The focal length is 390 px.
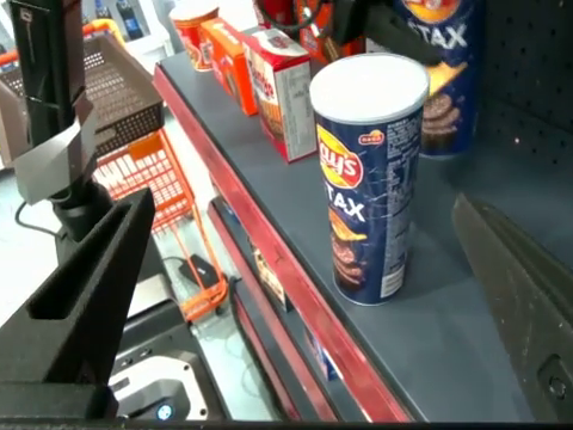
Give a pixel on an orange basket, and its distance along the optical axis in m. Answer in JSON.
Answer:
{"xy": [125, 155], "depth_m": 0.855}

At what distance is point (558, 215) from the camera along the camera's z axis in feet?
1.281

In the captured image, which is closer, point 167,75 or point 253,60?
point 253,60

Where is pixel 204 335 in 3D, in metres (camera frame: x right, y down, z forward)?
(-0.303, 0.443, 1.434)

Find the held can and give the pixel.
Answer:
[442,72]

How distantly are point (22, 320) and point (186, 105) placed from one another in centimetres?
63.7

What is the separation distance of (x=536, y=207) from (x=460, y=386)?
0.212m

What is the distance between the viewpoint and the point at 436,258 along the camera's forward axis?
1.237 ft

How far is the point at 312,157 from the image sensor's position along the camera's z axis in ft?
1.660

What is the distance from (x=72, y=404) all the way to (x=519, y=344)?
91 mm

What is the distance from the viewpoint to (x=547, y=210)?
15.59 inches

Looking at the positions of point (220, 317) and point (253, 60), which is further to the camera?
point (220, 317)

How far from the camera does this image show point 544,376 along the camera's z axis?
3.20 inches

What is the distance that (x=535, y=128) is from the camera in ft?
1.438

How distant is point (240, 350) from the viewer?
4.481ft

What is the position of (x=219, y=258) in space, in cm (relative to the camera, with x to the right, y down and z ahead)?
(-26.7, 17.2, 153.7)

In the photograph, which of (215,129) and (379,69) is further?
(215,129)

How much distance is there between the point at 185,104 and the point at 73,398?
66.1 centimetres

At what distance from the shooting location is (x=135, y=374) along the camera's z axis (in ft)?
1.483
